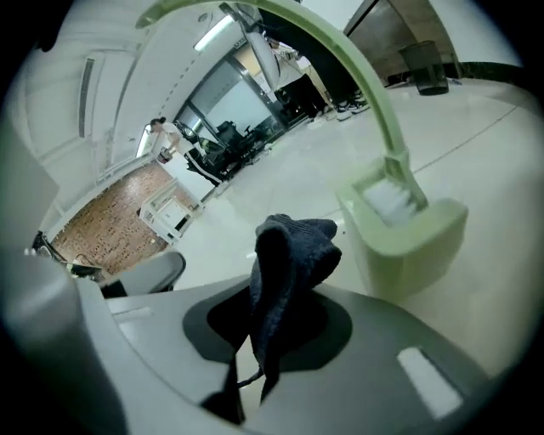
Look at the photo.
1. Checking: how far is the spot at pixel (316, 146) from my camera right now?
60.4 cm.
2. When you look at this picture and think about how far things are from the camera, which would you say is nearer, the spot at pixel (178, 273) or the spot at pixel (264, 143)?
The spot at pixel (178, 273).
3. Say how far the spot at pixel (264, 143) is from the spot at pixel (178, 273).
363.8 cm.
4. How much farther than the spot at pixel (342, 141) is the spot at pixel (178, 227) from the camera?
273.3 cm.
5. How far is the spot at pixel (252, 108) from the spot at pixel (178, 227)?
376.8 cm.
